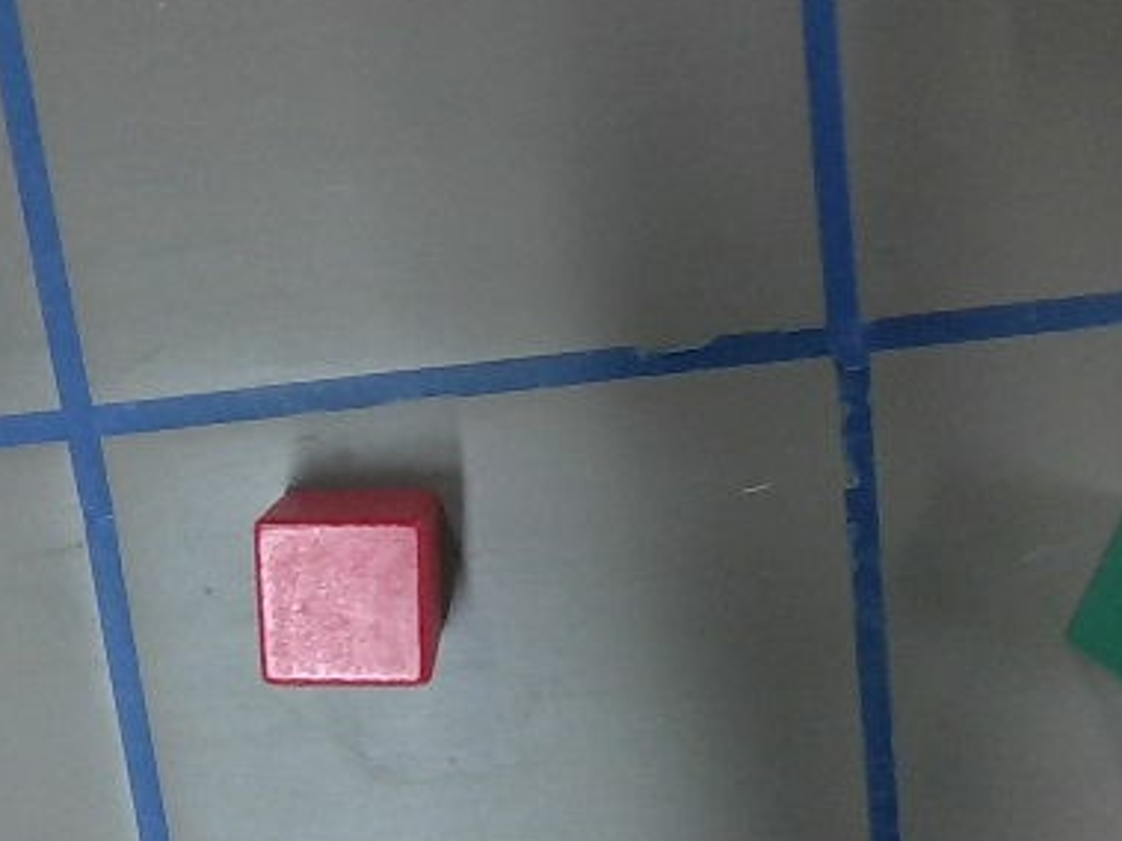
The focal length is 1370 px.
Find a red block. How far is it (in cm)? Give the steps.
Pixel: (353, 564)
Edge pixels: (259, 586), (445, 586)
Size in pixels = 445 - 259 = 186 px
Actual size ≈ 5.4 cm
Distance = focal length * actual size / size in pixels = 1370 * 5.4 / 186 = 39.8 cm
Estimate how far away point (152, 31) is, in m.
0.405
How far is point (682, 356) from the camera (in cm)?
41.9
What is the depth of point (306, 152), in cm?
41.1
